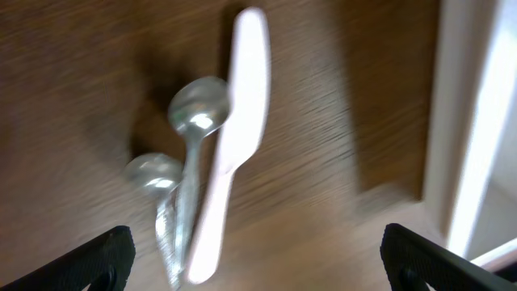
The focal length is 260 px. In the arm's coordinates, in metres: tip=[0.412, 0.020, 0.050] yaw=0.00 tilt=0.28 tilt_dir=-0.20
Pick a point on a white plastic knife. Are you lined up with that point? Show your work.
White plastic knife: pixel (241, 132)
Spot straight below the gripper: (228, 155)
Gap right in the image ≈ 0.007 m
Gap up in the image ≈ 0.013 m
Image right, in the arm's axes = (cos(yaw), sin(yaw)) = (cos(0.00), sin(0.00)) = (1.000, 0.000)
Image up, in the arm's axes = (-sin(yaw), cos(yaw)) = (0.000, 1.000)
Move = gap right × image right + gap up × image up = 0.007 × (1.000, 0.000) + 0.013 × (0.000, 1.000) = (0.007, 0.013) m
New position = tip + move = (0.412, 0.020) + (0.007, 0.013) = (0.419, 0.033) m
Length of the move = √(0.007² + 0.013²) = 0.015 m
Lined up (within 0.02 m)? 0.015 < 0.02, so yes
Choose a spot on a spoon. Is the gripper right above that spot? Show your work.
Spoon: pixel (199, 104)
Spot straight below the gripper: (228, 155)
Gap right in the image ≈ -0.013 m
Gap up in the image ≈ 0.036 m
Image right, in the arm's axes = (cos(yaw), sin(yaw)) = (cos(0.00), sin(0.00)) = (1.000, 0.000)
Image up, in the arm's axes = (-sin(yaw), cos(yaw)) = (0.000, 1.000)
Move = gap right × image right + gap up × image up = -0.013 × (1.000, 0.000) + 0.036 × (0.000, 1.000) = (-0.013, 0.036) m
New position = tip + move = (0.412, 0.020) + (-0.013, 0.036) = (0.399, 0.056) m
Length of the move = √((-0.013)² + 0.036²) = 0.038 m
Lined up (within 0.02 m)? 0.038 ≥ 0.02, so no
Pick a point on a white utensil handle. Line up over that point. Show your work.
White utensil handle: pixel (207, 239)
Spot straight below the gripper: (228, 155)
Gap right in the image ≈ -0.017 m
Gap up in the image ≈ -0.063 m
Image right, in the arm's axes = (cos(yaw), sin(yaw)) = (cos(0.00), sin(0.00)) = (1.000, 0.000)
Image up, in the arm's axes = (-sin(yaw), cos(yaw)) = (0.000, 1.000)
Move = gap right × image right + gap up × image up = -0.017 × (1.000, 0.000) + (-0.063) × (0.000, 1.000) = (-0.017, -0.063) m
New position = tip + move = (0.412, 0.020) + (-0.017, -0.063) = (0.395, -0.043) m
Length of the move = √((-0.017)² + (-0.063)²) = 0.065 m
Lined up before the move (within 0.02 m)? 0.065 ≥ 0.02, so no
